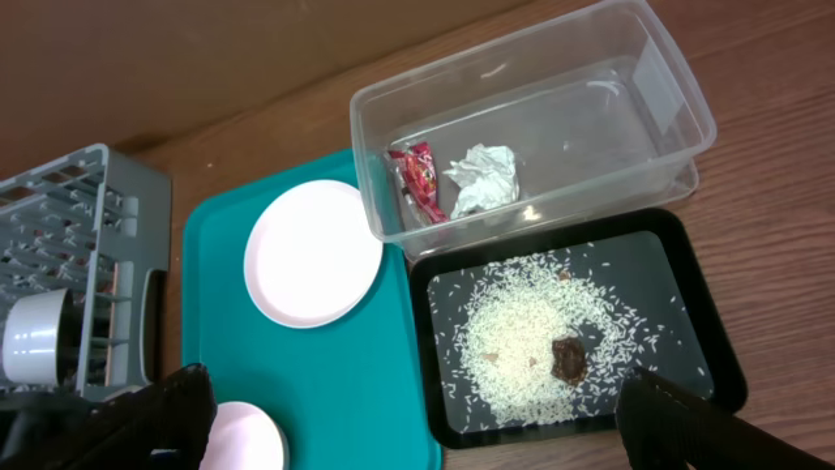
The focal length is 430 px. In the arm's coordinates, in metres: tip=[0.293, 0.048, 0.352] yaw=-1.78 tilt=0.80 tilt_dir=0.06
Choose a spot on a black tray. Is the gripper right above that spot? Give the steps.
Black tray: at (662, 285)
Where the gripper would land: (508, 382)
Error right in the image ≈ 0.153 m
Error up in the image ≈ 0.090 m
Image right, in the arm's axes = (cos(yaw), sin(yaw)) = (cos(-1.78), sin(-1.78)) = (-0.208, -0.978)
Image up, in the arm's axes = (-sin(yaw), cos(yaw)) = (0.978, -0.208)
Move = error right × image right + error up × image up = 0.153 × (-0.208, -0.978) + 0.090 × (0.978, -0.208) = (0.056, -0.168) m
Target = tip + move = (0.293, 0.048) + (0.056, -0.168) = (0.349, -0.120) m
Length of the move = √(0.056² + (-0.168)²) = 0.177 m
Lined up (within 0.02 m)? 0.177 ≥ 0.02, so no
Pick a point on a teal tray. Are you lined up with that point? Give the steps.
Teal tray: at (329, 376)
Where the gripper would land: (508, 382)
Error right in the image ≈ -0.198 m
Error up in the image ≈ 0.003 m
Image right, in the arm's axes = (cos(yaw), sin(yaw)) = (cos(-1.78), sin(-1.78)) = (-0.208, -0.978)
Image up, in the arm's axes = (-sin(yaw), cos(yaw)) = (0.978, -0.208)
Move = error right × image right + error up × image up = -0.198 × (-0.208, -0.978) + 0.003 × (0.978, -0.208) = (0.044, 0.193) m
Target = tip + move = (0.293, 0.048) + (0.044, 0.193) = (0.337, 0.241) m
Length of the move = √(0.044² + 0.193²) = 0.198 m
Lined up (within 0.02 m)? 0.198 ≥ 0.02, so no
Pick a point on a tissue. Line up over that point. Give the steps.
Tissue: at (483, 174)
Where the gripper would land: (508, 382)
Error right in the image ≈ -0.011 m
Error up in the image ≈ 0.208 m
Image right, in the arm's axes = (cos(yaw), sin(yaw)) = (cos(-1.78), sin(-1.78)) = (-0.208, -0.978)
Image up, in the arm's axes = (-sin(yaw), cos(yaw)) = (0.978, -0.208)
Move = error right × image right + error up × image up = -0.011 × (-0.208, -0.978) + 0.208 × (0.978, -0.208) = (0.206, -0.033) m
Target = tip + move = (0.293, 0.048) + (0.206, -0.033) = (0.499, 0.015) m
Length of the move = √(0.206² + (-0.033)²) = 0.209 m
Lined up before moving (within 0.02 m)? 0.209 ≥ 0.02, so no
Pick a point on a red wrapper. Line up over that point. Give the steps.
Red wrapper: at (415, 162)
Where the gripper would land: (508, 382)
Error right in the image ≈ -0.094 m
Error up in the image ≈ 0.249 m
Image right, in the arm's axes = (cos(yaw), sin(yaw)) = (cos(-1.78), sin(-1.78)) = (-0.208, -0.978)
Image up, in the arm's axes = (-sin(yaw), cos(yaw)) = (0.978, -0.208)
Move = error right × image right + error up × image up = -0.094 × (-0.208, -0.978) + 0.249 × (0.978, -0.208) = (0.263, 0.040) m
Target = tip + move = (0.293, 0.048) + (0.263, 0.040) = (0.556, 0.088) m
Length of the move = √(0.263² + 0.040²) = 0.266 m
Lined up before moving (within 0.02 m)? 0.266 ≥ 0.02, so no
